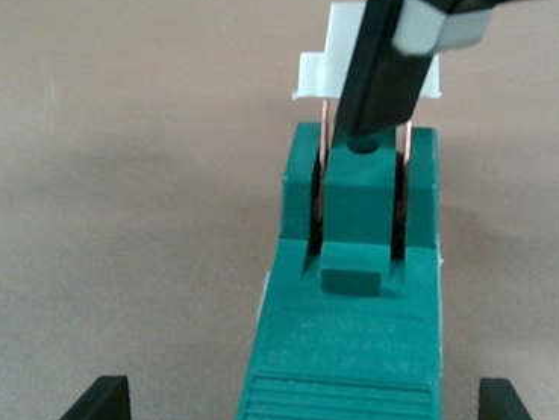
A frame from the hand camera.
- Looking at this photo, what's the depth of pixel (2, 137) (centimeters)?
- 26.7 centimeters.
- Give me the depth of pixel (6, 91). (Unit: centimeters)
- 29.6 centimeters.
- Which is closer: pixel (273, 156), pixel (465, 279)?
- Pixel (465, 279).
- Now find how far pixel (2, 137) is from pixel (273, 156). (Unit: centimeters)
- 12.2 centimeters.
